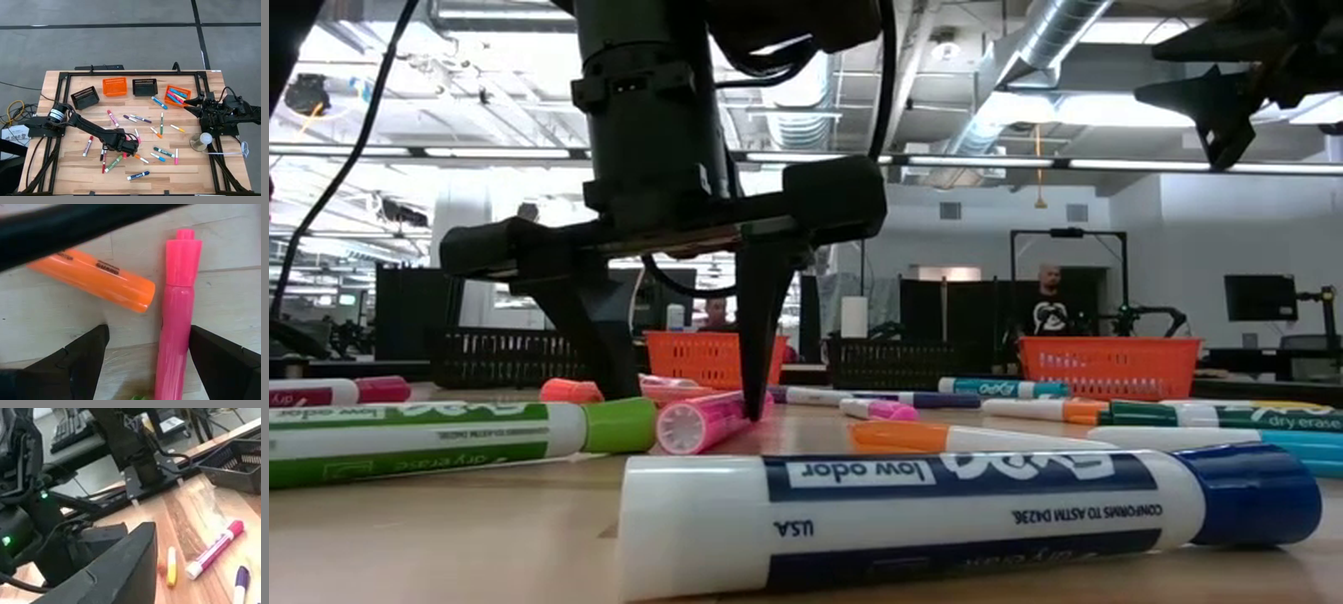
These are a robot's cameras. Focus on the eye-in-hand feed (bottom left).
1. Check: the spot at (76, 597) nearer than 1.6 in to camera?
nope
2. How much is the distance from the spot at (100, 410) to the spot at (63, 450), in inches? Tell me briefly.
From the spot at (100, 410) to the spot at (63, 450) it is 25.1 in.
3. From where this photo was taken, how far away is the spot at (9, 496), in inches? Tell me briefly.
The spot at (9, 496) appears at a camera distance of 15.8 in.
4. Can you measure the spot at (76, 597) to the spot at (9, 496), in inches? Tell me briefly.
Measured in 3D, the distance from the spot at (76, 597) to the spot at (9, 496) is 13.9 in.
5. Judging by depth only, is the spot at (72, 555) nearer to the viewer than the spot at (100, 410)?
yep
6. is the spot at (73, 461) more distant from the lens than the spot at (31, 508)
yep
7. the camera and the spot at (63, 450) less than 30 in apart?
nope
